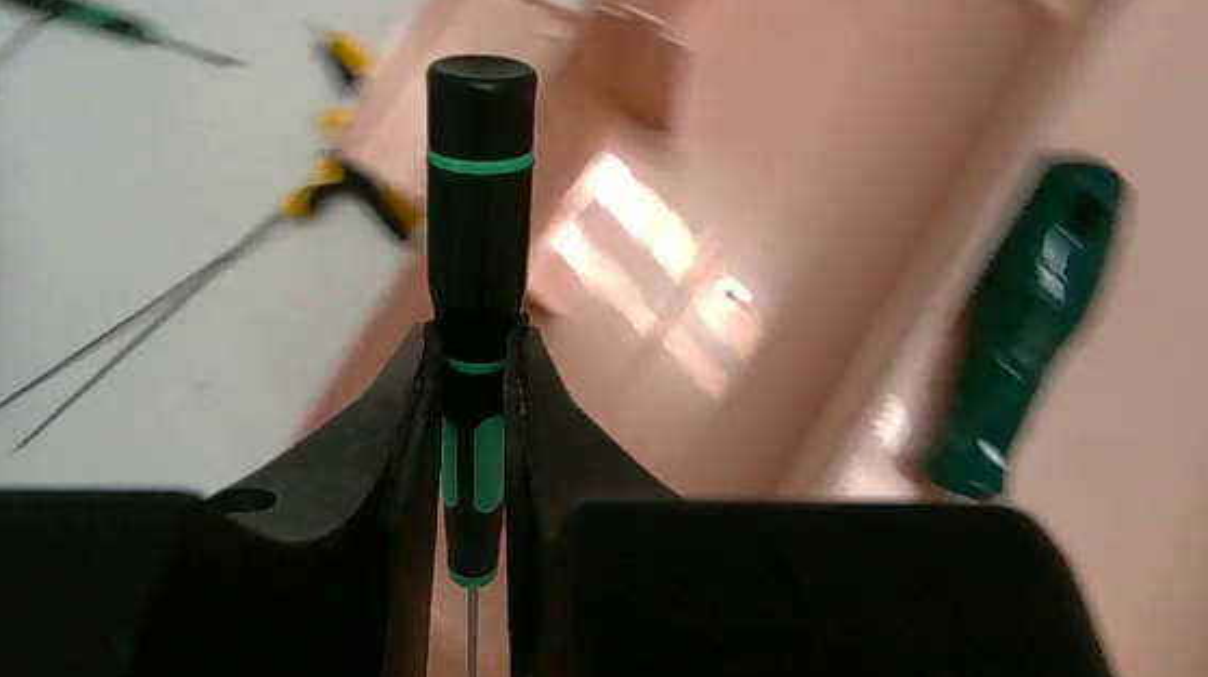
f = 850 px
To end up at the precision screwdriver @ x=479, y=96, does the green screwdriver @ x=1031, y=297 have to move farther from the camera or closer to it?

closer

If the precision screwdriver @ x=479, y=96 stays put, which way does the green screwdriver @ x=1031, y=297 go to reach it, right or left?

left

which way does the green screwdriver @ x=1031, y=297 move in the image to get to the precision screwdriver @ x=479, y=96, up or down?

up

